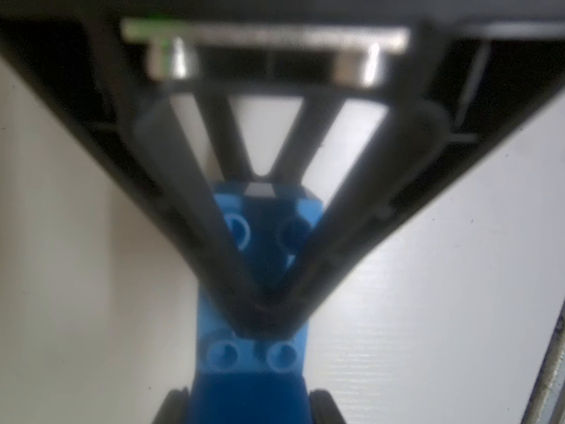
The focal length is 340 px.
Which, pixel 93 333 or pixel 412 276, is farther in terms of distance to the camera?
pixel 412 276

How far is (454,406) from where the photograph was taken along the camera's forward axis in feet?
0.709

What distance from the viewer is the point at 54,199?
0.458 feet

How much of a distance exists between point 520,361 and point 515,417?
0.040 metres

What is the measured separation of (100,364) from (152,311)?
0.039 meters

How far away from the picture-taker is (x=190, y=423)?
0.074m

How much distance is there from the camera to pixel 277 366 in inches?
3.52

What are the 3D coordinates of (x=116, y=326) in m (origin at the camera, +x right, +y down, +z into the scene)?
(-0.083, 0.053, 0.160)

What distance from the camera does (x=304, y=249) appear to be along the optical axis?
2.92 inches

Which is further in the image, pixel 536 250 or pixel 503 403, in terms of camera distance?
pixel 503 403

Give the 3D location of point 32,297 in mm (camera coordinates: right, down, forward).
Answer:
(-119, 38, 148)

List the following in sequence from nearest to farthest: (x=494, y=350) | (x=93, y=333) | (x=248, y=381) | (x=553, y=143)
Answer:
(x=248, y=381) → (x=93, y=333) → (x=553, y=143) → (x=494, y=350)

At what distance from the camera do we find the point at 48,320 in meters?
0.152

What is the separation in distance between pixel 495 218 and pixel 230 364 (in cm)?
16.1

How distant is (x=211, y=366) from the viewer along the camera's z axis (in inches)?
3.45

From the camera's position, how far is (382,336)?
0.191 meters

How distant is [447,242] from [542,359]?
10.5cm

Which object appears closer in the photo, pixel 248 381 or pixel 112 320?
pixel 248 381

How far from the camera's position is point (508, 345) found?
0.212 meters

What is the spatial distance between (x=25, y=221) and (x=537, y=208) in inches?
9.87

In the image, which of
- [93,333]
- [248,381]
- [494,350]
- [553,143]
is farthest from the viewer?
[494,350]

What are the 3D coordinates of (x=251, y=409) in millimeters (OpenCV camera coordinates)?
(-8, 44, 79)

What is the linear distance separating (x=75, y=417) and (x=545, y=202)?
269 mm
